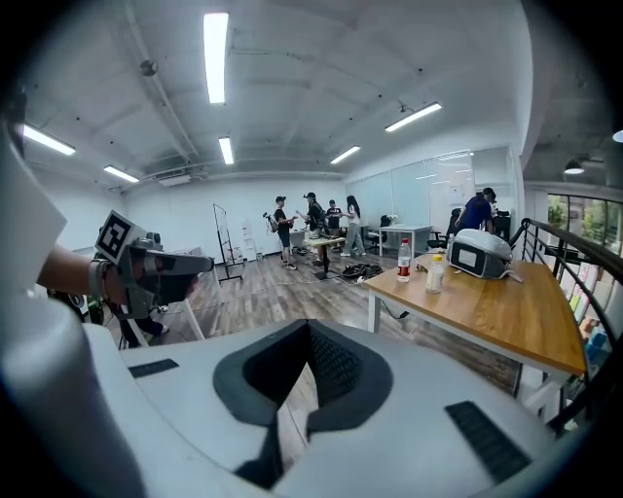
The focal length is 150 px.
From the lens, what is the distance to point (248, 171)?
13.415 feet

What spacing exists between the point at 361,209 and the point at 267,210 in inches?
133.93

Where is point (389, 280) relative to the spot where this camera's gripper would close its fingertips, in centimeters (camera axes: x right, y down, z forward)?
(45.0, 13.4, 64.9)

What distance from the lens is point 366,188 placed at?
4825 mm

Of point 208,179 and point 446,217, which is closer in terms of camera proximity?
point 446,217

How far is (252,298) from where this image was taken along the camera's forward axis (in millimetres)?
2272

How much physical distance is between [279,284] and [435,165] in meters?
4.487

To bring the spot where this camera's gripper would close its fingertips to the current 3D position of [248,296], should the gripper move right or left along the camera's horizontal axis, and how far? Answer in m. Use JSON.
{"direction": "left", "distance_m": 1.054}

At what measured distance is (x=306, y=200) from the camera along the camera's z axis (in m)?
5.348

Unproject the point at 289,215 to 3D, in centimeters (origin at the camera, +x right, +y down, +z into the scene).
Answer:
(-75.3, -113.7, 515.6)

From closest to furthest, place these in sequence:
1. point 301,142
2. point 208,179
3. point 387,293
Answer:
point 387,293, point 208,179, point 301,142

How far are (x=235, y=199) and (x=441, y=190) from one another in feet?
19.303

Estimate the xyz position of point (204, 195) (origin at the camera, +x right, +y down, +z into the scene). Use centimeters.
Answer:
(-346.5, -171.4, 407.3)

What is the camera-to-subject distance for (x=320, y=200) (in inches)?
218.83

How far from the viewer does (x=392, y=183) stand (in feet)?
12.650

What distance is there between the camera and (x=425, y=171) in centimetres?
290.3

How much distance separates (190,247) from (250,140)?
3.841 meters

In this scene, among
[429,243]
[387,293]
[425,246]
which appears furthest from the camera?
[425,246]

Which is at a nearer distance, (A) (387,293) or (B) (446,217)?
(A) (387,293)

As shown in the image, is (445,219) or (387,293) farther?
(445,219)

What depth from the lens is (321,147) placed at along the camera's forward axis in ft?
15.726

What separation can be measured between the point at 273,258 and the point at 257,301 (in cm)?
268.5

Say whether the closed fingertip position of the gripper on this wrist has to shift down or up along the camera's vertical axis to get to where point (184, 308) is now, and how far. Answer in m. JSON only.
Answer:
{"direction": "down", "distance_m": 0.483}

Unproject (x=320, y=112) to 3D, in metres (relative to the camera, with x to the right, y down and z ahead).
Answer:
(0.251, -3.366, 2.902)

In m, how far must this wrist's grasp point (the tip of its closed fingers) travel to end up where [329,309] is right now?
1.851

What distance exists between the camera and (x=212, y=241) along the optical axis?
4283 mm

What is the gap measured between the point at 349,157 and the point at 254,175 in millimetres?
3642
